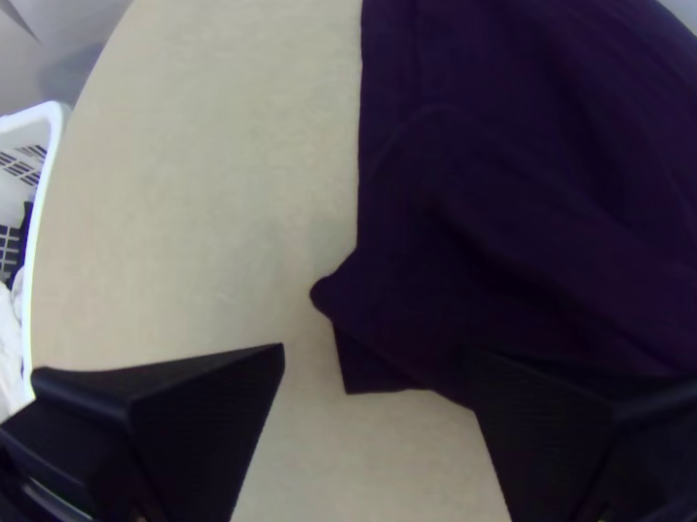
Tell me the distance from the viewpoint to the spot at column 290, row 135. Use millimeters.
146 millimeters.

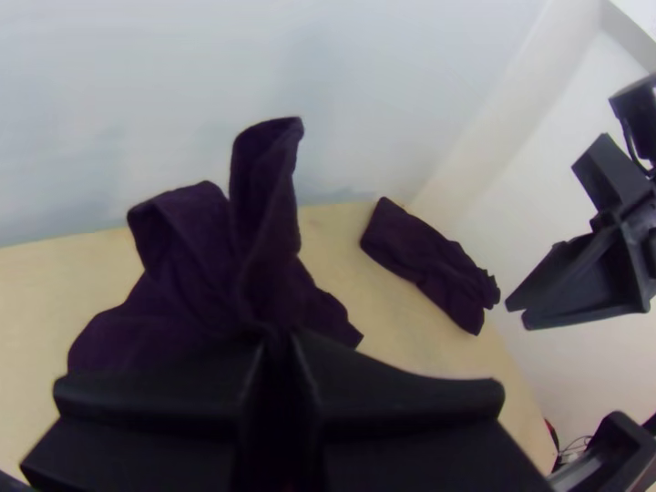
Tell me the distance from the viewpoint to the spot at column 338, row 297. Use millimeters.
449 millimeters.

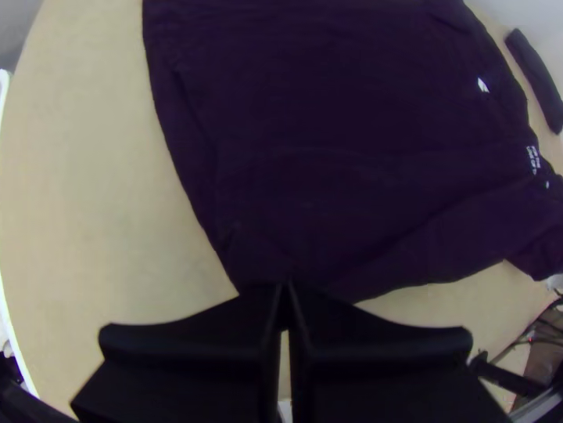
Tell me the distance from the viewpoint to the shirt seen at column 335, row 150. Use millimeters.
243 millimeters.

